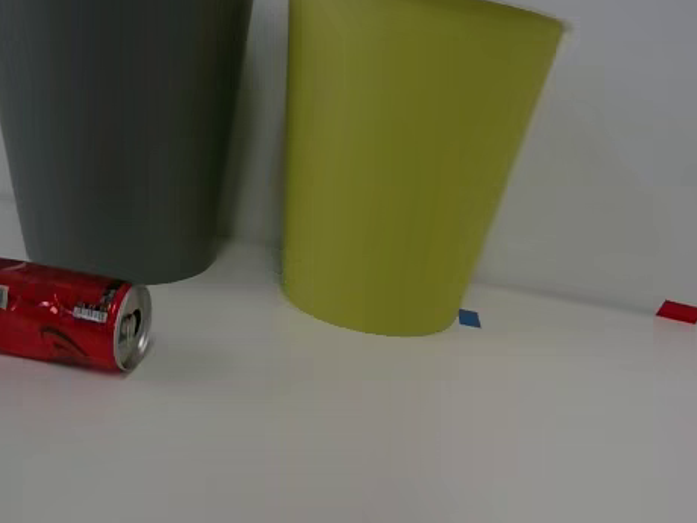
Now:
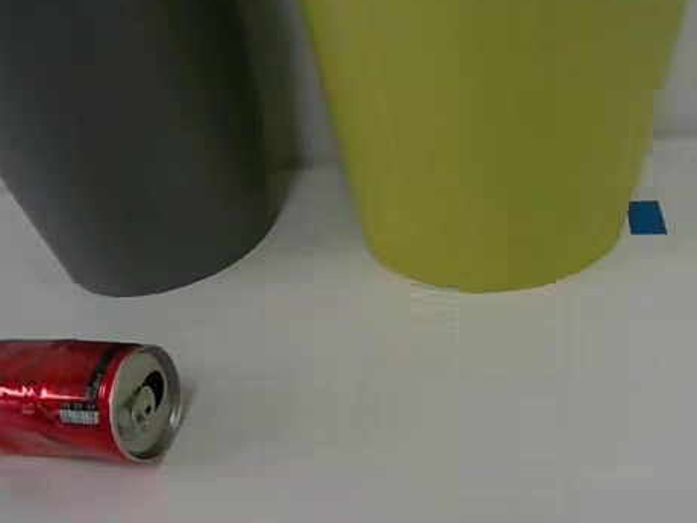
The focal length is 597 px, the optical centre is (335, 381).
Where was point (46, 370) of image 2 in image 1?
[66, 280]
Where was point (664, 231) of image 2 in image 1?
[480, 328]
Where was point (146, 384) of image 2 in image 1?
[134, 314]
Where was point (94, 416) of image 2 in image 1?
[104, 316]
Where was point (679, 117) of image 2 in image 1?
[491, 275]
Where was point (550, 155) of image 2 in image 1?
[426, 247]
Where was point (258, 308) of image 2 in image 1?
[200, 309]
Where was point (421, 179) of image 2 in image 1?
[345, 243]
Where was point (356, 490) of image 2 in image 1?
[282, 411]
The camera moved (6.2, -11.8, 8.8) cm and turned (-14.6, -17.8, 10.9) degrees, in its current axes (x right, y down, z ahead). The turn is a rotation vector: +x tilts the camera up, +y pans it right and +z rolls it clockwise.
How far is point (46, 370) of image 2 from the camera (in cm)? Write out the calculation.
In image 1: (66, 280)
Lens distortion: small
Corrected for the turn = (66, 280) rotated by (14.6, 17.8, -10.9) degrees = (229, 166)
Shift in y = 166 - 370 = -204 px
Pixels from centre = 166 - 381 = -215 px
Depth = (focal length * move down - pixels from centre * move ahead) / shift = (597 * (-11.8) - (-215) * 8.8) / (-204) = (-7044.6 - (-1892)) / (-204) = -5152.6 / (-204) = 25.3 cm
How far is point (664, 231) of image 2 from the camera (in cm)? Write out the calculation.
In image 1: (480, 328)
Lens distortion: small
Corrected for the turn = (480, 328) rotated by (14.6, 17.8, -10.9) degrees = (686, 94)
Shift in y = 94 - 231 = -137 px
Pixels from centre = 94 - 381 = -287 px
Depth = (focal length * move down - pixels from centre * move ahead) / shift = (597 * (-11.8) - (-287) * 8.8) / (-137) = (-7044.6 - (-2525.6)) / (-137) = -4519 / (-137) = 33.0 cm
